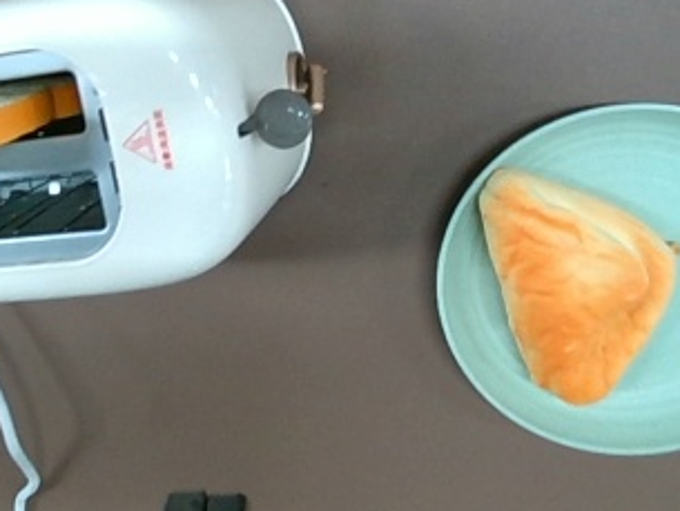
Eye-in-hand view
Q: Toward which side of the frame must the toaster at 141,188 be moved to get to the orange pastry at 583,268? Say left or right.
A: right
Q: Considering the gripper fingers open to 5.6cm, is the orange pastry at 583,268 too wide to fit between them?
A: yes
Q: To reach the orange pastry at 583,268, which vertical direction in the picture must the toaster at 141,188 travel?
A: down
